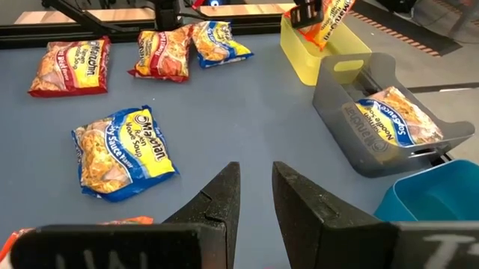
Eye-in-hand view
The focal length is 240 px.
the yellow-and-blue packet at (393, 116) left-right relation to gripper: right
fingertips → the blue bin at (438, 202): 34 centimeters
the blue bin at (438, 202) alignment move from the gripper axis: right by 26 centimeters, down by 14 centimeters
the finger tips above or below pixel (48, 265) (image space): above
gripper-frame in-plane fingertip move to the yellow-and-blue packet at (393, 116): right by 22 centimeters, down by 5 centimeters
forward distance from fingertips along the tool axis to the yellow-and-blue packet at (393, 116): 25 centimeters
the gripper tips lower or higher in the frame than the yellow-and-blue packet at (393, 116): lower
